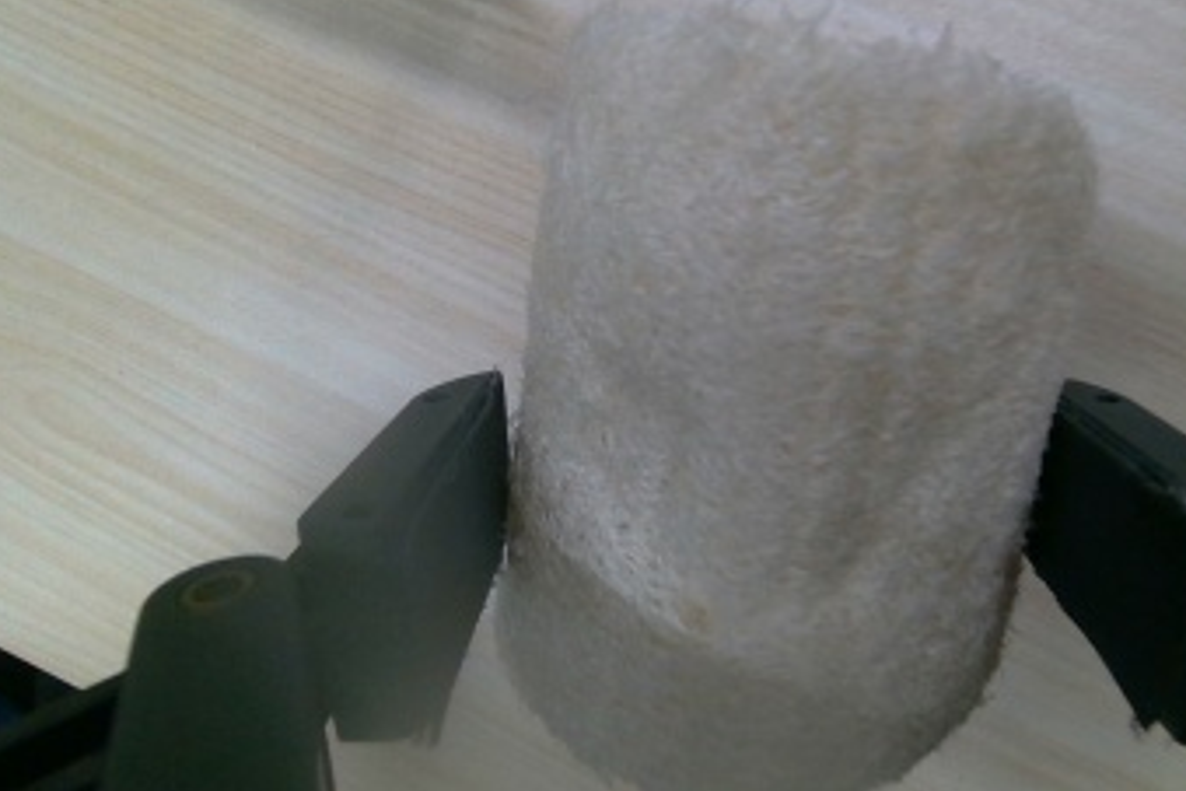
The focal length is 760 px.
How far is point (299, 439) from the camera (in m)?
0.153
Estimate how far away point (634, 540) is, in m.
0.072
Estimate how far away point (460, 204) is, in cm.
13.3
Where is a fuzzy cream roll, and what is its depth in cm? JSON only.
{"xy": [792, 390], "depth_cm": 6.5}
